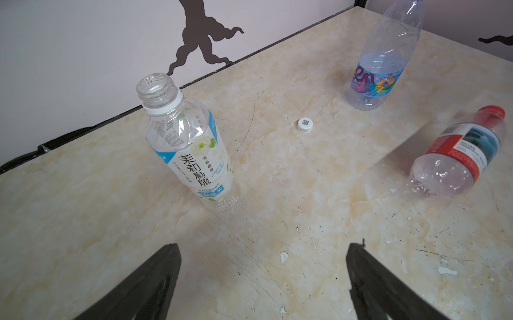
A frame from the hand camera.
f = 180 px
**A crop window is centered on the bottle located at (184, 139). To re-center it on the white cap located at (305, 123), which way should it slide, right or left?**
right

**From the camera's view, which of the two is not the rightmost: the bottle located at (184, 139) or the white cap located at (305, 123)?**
the bottle

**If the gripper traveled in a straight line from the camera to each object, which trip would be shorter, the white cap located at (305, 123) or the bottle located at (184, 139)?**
the bottle

